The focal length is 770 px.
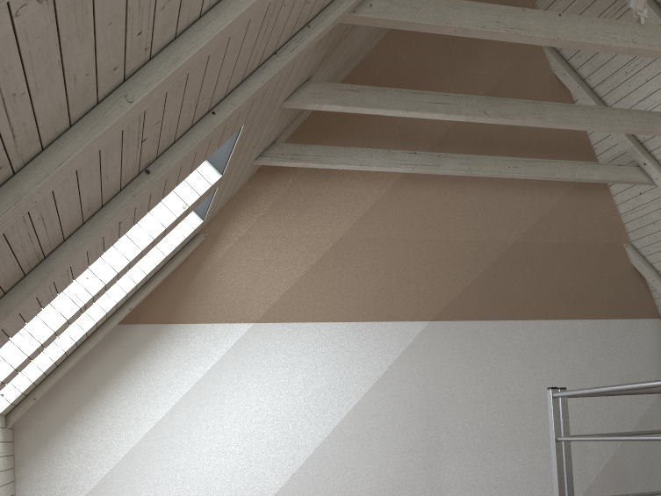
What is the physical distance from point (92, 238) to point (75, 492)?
222 cm

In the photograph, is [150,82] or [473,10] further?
[473,10]

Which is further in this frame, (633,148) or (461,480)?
(461,480)

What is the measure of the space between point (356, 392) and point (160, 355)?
1.06 m

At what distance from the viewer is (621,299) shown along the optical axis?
4663mm

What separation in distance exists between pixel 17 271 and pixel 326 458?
8.48 ft

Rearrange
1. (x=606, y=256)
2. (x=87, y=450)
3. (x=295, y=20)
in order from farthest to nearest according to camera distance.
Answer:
1. (x=606, y=256)
2. (x=87, y=450)
3. (x=295, y=20)

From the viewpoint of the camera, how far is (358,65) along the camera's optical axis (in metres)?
3.72

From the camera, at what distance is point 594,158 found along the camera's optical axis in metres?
4.22

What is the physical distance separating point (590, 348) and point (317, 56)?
9.15 ft

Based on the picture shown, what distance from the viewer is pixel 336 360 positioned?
164 inches

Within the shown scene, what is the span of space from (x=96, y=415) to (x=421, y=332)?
1801mm

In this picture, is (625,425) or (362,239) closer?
(362,239)

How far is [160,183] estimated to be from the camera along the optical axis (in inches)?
80.3

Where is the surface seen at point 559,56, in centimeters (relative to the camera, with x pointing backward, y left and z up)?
(-391, -111, 91)

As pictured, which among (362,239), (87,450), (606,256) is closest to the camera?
(87,450)

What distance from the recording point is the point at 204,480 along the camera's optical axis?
3.83 m

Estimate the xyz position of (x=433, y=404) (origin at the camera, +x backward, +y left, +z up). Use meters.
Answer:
(-4.26, -0.58, -0.87)

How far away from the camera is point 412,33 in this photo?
3.72m

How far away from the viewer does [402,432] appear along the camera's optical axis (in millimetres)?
4172

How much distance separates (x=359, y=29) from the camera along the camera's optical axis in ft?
9.78

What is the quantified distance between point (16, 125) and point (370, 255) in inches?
119

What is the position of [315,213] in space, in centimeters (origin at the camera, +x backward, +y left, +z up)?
(-394, 7, 16)
